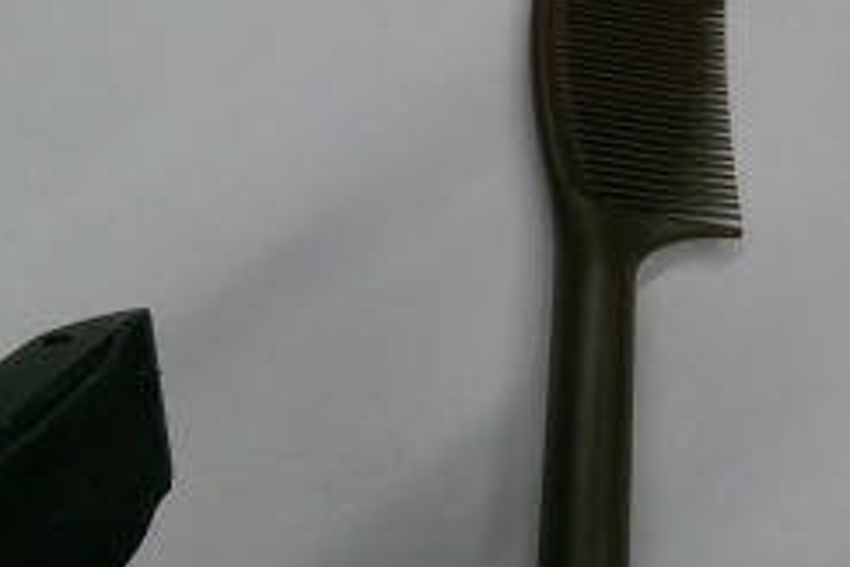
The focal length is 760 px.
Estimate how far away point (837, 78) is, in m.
0.202
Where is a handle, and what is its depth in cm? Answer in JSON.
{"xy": [592, 355], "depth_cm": 16.6}
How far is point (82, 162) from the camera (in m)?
0.184
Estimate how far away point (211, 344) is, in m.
0.175
